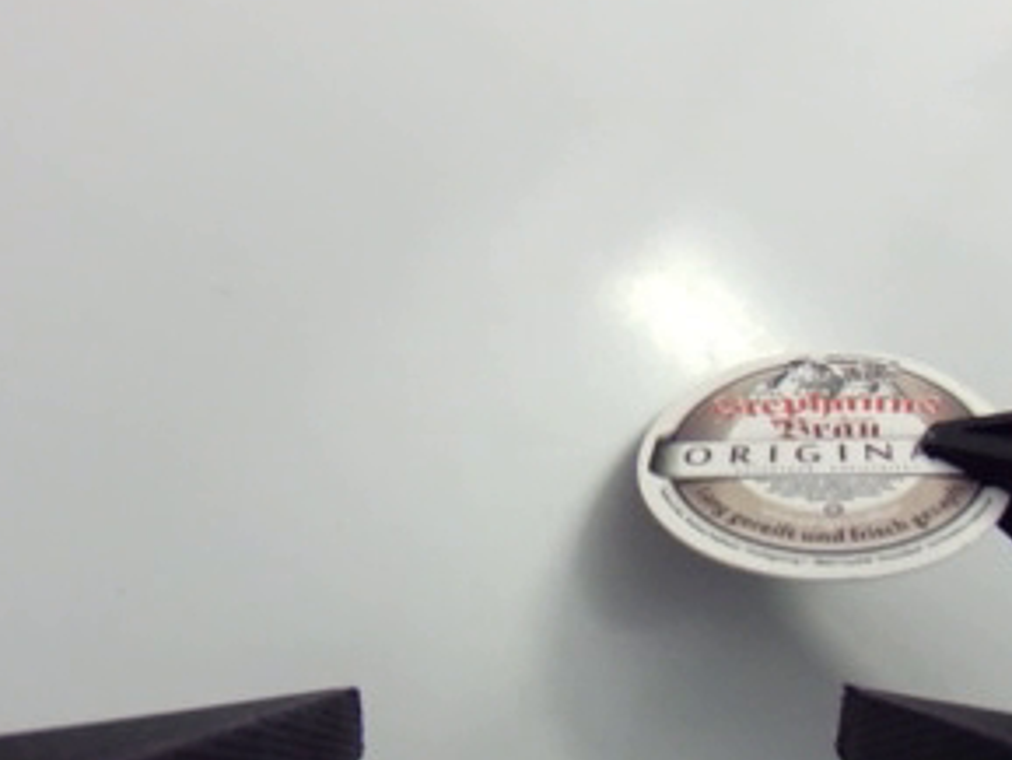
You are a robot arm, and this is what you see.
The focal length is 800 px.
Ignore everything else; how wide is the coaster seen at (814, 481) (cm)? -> 7.9 cm.
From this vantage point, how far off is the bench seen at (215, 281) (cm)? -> 21.4 cm.
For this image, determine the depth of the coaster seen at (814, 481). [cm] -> 19.3 cm.
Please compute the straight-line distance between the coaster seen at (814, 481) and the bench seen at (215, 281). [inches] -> 7.1 in.
